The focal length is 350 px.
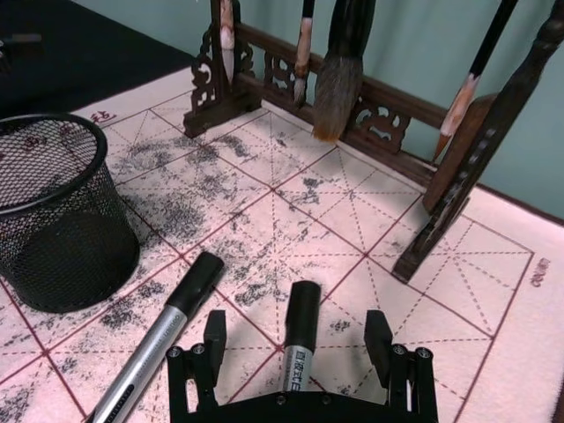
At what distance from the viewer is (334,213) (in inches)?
11.90

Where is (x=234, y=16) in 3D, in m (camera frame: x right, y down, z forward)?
(-0.043, -0.176, 0.307)

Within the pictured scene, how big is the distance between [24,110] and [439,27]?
437 millimetres

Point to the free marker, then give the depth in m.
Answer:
(163, 339), 0.204 m

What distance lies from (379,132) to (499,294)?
0.151 meters

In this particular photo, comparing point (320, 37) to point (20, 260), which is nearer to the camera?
point (20, 260)

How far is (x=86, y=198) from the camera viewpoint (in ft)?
0.615

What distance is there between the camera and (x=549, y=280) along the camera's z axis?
0.864ft

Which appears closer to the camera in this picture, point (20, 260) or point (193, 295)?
point (20, 260)

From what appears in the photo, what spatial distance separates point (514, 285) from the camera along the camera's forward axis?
0.850ft

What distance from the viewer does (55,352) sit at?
0.206 metres

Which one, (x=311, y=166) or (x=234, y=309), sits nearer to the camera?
(x=234, y=309)

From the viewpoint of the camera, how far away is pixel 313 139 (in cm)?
37.8

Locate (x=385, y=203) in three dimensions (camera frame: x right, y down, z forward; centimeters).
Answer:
(9.3, -0.9, 31.5)

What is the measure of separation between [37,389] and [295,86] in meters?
0.269

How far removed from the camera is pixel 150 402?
19.3 cm

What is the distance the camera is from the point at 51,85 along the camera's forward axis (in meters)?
0.422

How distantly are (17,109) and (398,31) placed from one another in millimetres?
414
